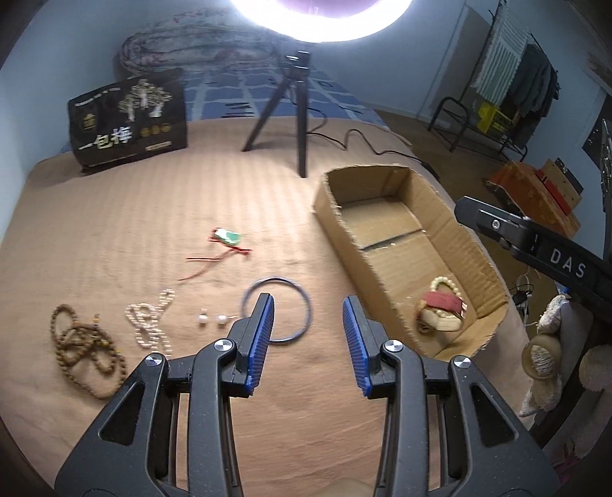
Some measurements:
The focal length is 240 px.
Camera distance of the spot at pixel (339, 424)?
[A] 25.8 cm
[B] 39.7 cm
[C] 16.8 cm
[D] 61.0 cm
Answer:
C
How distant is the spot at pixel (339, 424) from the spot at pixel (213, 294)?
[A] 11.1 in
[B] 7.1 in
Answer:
B
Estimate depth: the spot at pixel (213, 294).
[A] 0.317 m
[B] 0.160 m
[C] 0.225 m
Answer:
C
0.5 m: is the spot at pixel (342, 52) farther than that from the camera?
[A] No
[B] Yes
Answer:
B
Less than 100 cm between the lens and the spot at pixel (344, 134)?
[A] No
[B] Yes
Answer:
B
